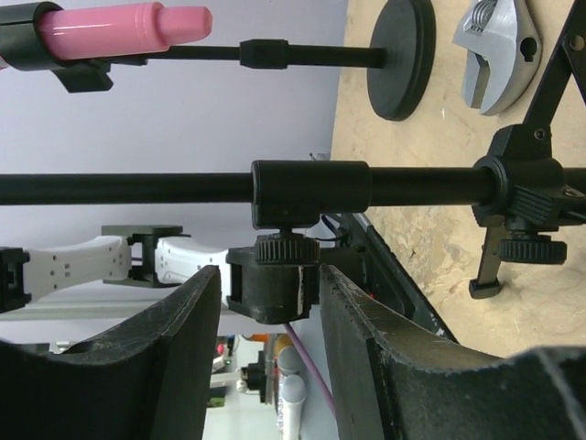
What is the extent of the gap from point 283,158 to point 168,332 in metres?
0.619

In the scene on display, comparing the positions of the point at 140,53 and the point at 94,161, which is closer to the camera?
the point at 140,53

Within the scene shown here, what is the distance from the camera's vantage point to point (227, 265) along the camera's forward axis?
1.373ft

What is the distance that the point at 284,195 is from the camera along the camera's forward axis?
5.07 inches

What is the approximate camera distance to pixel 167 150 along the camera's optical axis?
0.650 meters

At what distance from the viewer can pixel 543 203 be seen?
13.4 centimetres

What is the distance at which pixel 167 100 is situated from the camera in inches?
24.17

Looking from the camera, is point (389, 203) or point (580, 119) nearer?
point (389, 203)

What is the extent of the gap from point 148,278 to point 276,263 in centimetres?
48.6

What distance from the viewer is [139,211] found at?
2.261 feet

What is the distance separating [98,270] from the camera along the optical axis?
1.697ft

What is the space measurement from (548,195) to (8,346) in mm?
149

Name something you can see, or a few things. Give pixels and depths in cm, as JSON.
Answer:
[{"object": "pink microphone", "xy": [59, 31], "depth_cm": 26.9}]

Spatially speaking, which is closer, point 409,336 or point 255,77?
point 409,336

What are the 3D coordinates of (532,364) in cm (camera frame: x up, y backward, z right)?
(-1.2, -3.5, 2.0)

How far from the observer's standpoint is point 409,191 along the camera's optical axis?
0.139 metres

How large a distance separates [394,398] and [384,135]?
0.384 metres

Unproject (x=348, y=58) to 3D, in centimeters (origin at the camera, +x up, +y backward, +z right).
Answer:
(14.4, -35.8, 4.9)
